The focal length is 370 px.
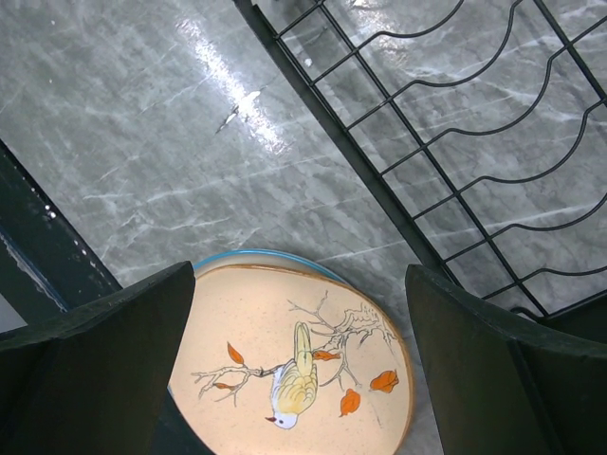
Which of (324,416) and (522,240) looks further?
(324,416)

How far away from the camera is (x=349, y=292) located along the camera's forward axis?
9.82 inches

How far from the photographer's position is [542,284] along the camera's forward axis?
25.4 centimetres

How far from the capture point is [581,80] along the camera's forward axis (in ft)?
0.719

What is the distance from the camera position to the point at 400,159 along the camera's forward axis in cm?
25.4

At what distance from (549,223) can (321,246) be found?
0.510 feet

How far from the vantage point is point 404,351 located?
0.250m

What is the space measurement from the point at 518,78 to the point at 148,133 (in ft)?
0.872

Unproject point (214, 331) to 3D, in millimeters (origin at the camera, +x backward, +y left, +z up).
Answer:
(-304, 78, -86)

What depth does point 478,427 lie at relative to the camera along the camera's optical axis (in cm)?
8.4

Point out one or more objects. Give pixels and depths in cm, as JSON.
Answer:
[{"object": "plate", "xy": [295, 371], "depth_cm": 29.9}]

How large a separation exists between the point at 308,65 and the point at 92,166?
20.4 cm

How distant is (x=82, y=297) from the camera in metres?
0.353

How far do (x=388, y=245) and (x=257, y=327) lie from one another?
0.398ft

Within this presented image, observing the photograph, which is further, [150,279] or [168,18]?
[168,18]

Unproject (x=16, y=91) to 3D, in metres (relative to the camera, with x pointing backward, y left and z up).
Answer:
(-0.314, 0.251, 0.114)

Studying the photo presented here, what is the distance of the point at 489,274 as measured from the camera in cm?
26.0

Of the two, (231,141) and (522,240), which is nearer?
(522,240)
